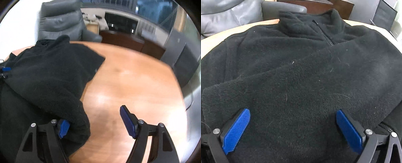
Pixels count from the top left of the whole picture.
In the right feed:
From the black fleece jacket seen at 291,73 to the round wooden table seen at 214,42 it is 22cm.
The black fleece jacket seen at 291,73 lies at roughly 13cm from the camera.
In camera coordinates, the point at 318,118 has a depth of 11cm.
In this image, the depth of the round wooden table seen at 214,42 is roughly 17cm.
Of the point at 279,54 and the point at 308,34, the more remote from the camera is the point at 308,34.
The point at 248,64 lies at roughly 14cm from the camera.
